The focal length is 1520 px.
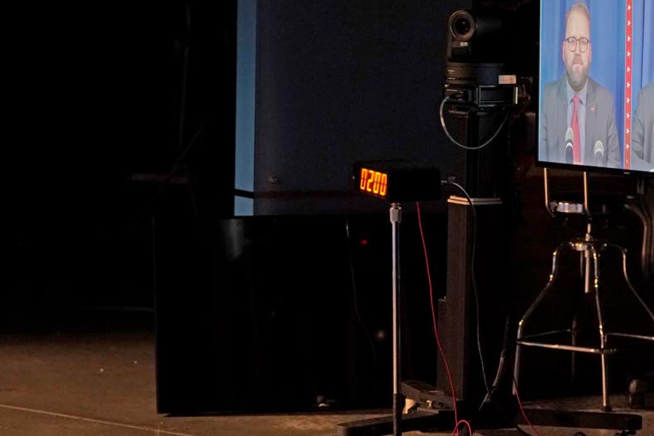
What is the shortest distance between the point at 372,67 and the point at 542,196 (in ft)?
3.02

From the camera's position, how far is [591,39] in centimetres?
480

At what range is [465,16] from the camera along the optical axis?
4.86 m

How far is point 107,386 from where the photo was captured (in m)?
6.29

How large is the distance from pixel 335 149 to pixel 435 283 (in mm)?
663

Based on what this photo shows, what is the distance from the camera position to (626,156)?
4675 mm

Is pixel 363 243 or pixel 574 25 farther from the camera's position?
pixel 363 243

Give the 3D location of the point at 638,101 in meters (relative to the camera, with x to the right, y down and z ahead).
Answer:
(0.95, -0.36, 4.61)

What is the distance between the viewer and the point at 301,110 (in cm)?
601

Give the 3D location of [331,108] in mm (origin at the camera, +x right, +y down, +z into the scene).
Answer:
(17, -432, 6038)

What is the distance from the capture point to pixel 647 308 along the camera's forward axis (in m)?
5.97

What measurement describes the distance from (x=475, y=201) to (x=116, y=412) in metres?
1.74

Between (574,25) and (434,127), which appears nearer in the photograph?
(574,25)

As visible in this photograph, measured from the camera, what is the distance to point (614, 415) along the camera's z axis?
16.5 feet

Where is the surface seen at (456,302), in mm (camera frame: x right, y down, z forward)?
(427, 279, 5020)

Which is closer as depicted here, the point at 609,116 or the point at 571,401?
the point at 609,116

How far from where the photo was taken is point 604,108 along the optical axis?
4731 mm

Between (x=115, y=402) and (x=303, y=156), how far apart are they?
3.98 ft

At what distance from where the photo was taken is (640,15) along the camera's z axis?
4623mm

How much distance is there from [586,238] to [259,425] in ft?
4.72

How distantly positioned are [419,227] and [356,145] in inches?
38.1
